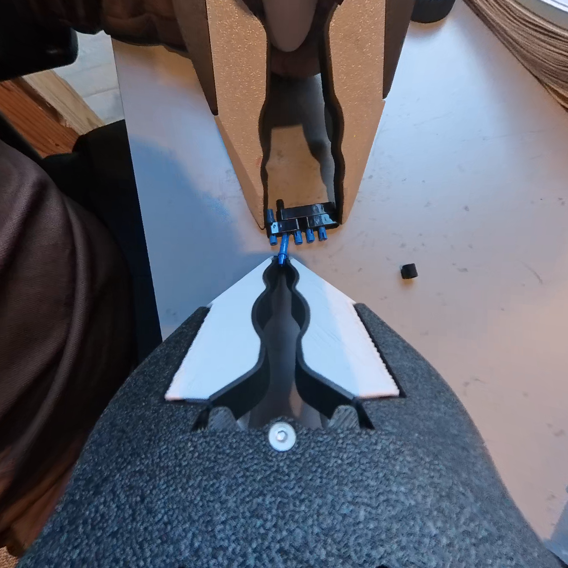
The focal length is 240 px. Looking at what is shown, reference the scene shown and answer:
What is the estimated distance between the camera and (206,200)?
168mm

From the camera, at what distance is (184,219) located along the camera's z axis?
0.166 m

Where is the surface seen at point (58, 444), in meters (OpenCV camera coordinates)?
(-0.168, 0.119, 0.177)

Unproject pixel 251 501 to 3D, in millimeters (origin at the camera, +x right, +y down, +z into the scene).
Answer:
(-6, 39, 43)

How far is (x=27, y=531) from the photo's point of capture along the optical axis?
0.649 feet

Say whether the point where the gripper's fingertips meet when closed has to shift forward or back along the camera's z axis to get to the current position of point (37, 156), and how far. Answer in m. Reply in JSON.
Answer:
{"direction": "forward", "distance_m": 0.185}

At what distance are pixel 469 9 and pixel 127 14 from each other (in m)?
0.274

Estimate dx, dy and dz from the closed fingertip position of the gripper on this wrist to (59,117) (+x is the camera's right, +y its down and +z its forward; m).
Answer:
(-0.606, -0.434, 0.490)

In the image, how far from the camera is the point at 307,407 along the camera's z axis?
135 millimetres

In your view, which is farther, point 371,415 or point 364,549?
point 371,415

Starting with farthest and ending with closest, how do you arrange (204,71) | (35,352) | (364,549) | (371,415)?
(35,352), (204,71), (371,415), (364,549)

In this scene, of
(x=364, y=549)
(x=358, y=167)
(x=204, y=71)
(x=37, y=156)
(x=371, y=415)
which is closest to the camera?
(x=364, y=549)

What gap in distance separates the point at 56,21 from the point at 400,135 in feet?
1.036

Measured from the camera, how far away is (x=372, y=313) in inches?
3.64

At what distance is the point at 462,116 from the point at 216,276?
21.0 centimetres

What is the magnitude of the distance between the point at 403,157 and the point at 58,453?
337 millimetres

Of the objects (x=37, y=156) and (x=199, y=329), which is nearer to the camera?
(x=199, y=329)

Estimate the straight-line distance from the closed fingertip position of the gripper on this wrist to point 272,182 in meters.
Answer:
0.061

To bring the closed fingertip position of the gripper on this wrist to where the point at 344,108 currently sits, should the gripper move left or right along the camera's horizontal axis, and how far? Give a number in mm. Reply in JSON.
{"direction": "right", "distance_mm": 30}

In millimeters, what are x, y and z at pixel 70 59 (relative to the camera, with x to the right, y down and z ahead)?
(-226, -238, 252)

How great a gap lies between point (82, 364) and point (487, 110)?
352 mm

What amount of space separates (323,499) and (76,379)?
0.210m

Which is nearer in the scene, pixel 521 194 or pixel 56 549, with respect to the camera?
pixel 56 549

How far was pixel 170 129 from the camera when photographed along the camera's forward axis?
18.2 centimetres

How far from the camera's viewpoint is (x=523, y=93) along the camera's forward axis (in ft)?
0.571

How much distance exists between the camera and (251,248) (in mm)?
158

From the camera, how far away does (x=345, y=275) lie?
0.152 meters
